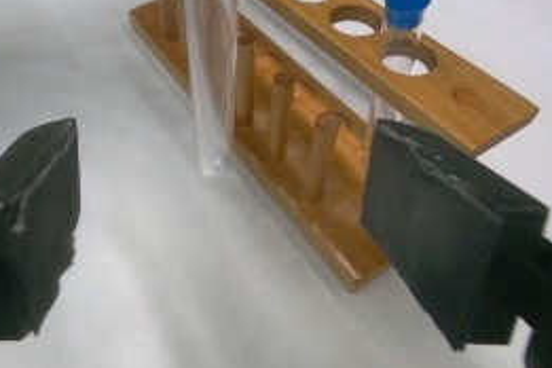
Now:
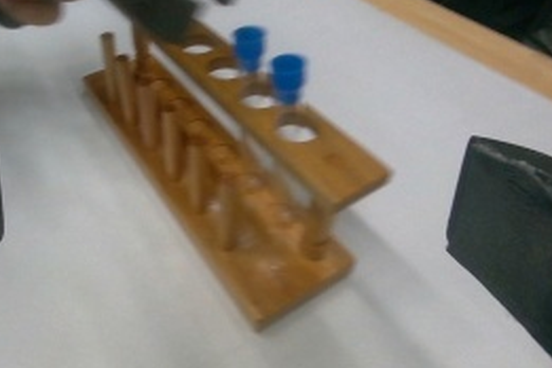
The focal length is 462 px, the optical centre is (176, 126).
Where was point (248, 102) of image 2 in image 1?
[342, 29]
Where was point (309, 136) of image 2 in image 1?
[425, 68]
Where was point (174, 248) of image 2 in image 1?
[249, 199]
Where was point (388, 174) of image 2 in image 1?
[535, 113]
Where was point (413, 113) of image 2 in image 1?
[512, 39]
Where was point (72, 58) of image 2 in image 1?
out of view
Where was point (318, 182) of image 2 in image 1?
[447, 124]
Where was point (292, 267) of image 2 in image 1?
hidden
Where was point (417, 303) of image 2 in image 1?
hidden
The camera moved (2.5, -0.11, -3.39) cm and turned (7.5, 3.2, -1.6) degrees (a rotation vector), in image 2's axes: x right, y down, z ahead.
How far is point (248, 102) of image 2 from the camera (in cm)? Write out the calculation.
Same point in image 1: (342, 29)
Lens distortion: small
Corrected for the turn = (342, 29) rotated by (-7.5, -3.2, 1.6) degrees = (312, 96)
Shift in x = 312 - 248 = 64 px
Pixels from centre = 312 - 176 = 136 px
Depth = (focal length * move right - pixels from centre * move ahead) / shift = (462 * 2.5 - 136 * (-3.39)) / 64 = (1155 - (-461.04)) / 64 = 1616.04 / 64 = 25.3 cm
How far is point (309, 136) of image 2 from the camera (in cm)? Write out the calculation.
Same point in image 1: (425, 68)
Lens distortion: small
Corrected for the turn = (425, 68) rotated by (-7.5, -3.2, 1.6) degrees = (392, 136)
Shift in x = 392 - 309 = 83 px
Pixels from centre = 392 - 176 = 216 px
Depth = (focal length * move right - pixels from centre * move ahead) / shift = (462 * 2.5 - 216 * (-3.39)) / 83 = (1155 - (-732.24)) / 83 = 1887.24 / 83 = 22.7 cm
